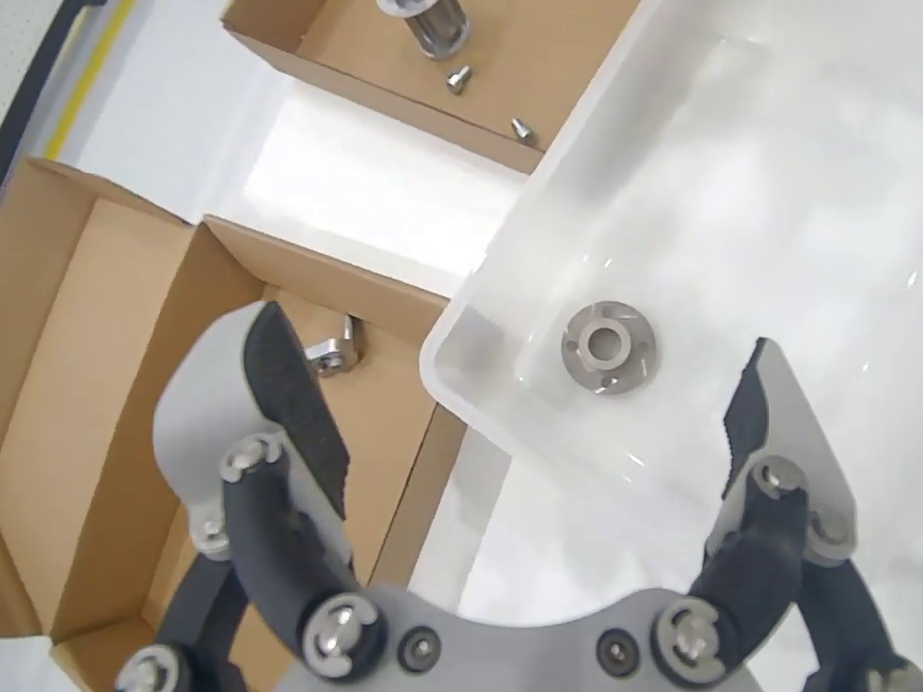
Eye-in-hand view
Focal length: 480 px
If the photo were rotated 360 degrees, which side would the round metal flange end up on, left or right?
Right.
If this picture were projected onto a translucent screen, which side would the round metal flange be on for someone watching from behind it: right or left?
Left.
